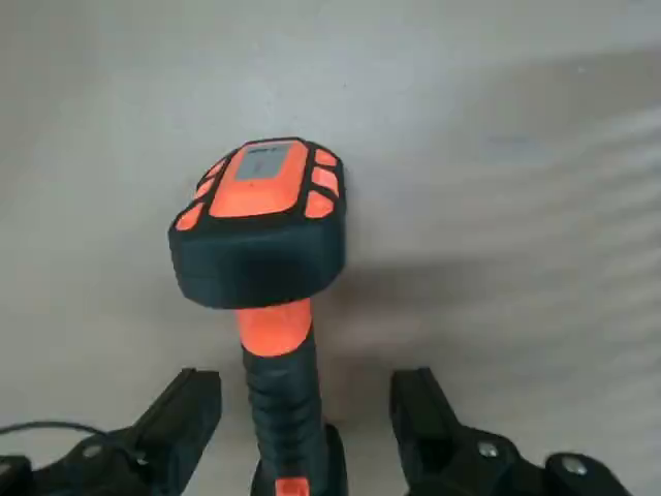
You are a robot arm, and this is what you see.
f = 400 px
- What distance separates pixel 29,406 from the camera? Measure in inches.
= 9.7
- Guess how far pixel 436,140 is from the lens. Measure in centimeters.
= 22.1
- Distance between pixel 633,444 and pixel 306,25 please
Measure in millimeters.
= 318
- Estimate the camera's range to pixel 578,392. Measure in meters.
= 0.243
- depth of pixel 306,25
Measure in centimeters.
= 21.3
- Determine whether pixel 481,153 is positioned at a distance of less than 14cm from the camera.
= No.
